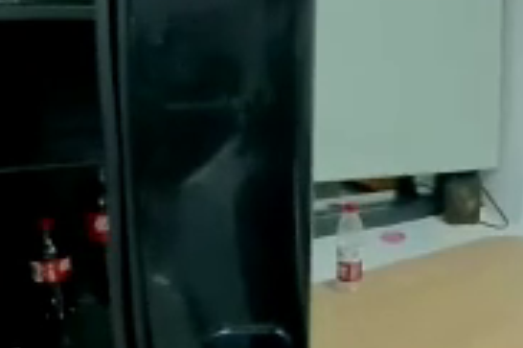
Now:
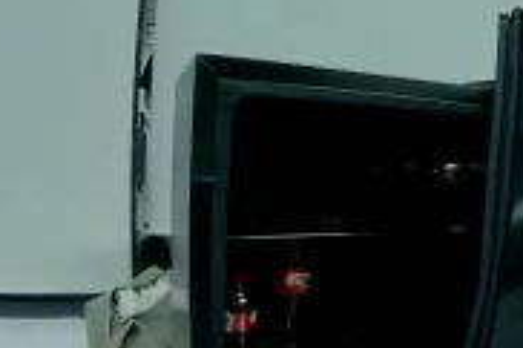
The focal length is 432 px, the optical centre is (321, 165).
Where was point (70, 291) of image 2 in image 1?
out of view
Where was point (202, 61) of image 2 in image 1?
out of view
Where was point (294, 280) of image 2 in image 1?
[104, 226]
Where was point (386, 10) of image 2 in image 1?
out of view
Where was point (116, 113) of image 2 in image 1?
out of view
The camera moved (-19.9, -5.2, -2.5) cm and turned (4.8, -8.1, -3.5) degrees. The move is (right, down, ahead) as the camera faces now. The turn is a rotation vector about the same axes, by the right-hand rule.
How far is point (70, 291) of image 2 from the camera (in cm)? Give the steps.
In image 1: out of view, so can't triangulate
Depth: about 102.1 cm
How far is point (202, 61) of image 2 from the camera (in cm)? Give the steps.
In image 1: out of view, so can't triangulate
Depth: about 35.3 cm
